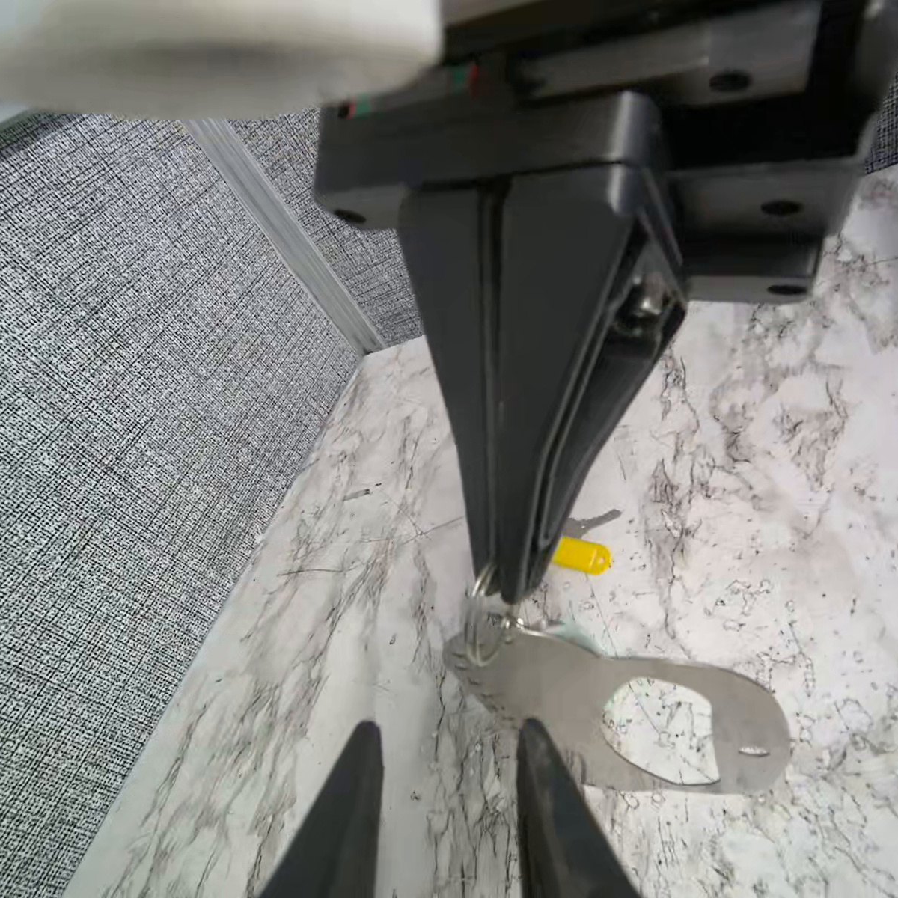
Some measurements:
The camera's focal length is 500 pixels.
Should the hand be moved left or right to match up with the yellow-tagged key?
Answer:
right
